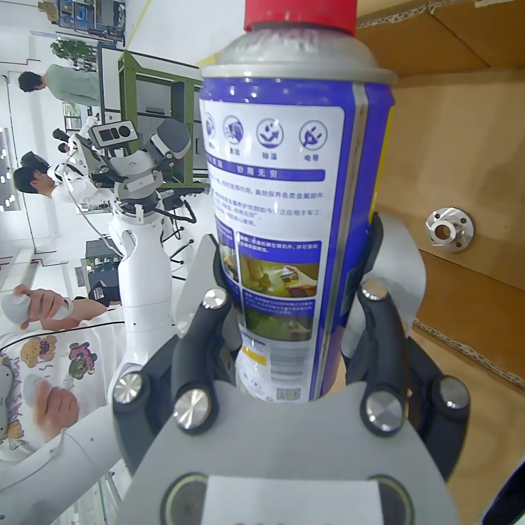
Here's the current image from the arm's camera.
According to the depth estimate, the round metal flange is thirty-one centimetres from the camera.
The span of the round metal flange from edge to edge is five centimetres.
